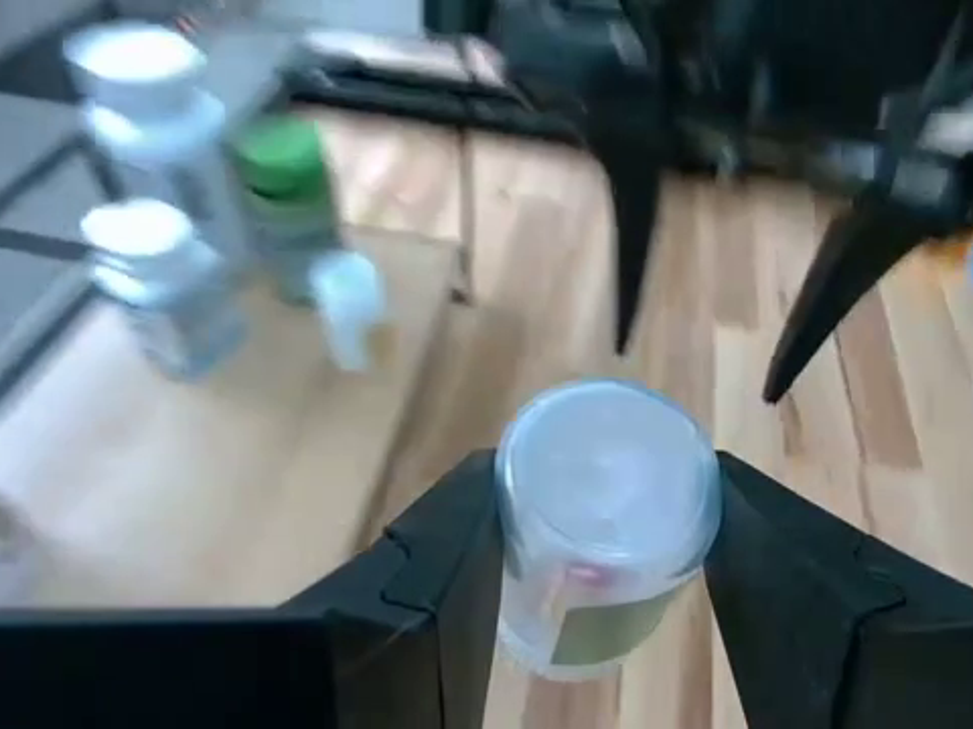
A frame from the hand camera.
(1) Can you estimate how wide the cap actually is (cm)? Round it. Leave out the unit.
Solution: 3
(2) how far is the white-capped white medicine bottle at pixel (607, 531) from the cap at pixel (609, 464) in real life
Answer in cm. Round it. Leave out the unit.
Solution: 1
(3) Estimate depth: the cap. Answer in cm. Round it. Leave out the unit.
Solution: 10
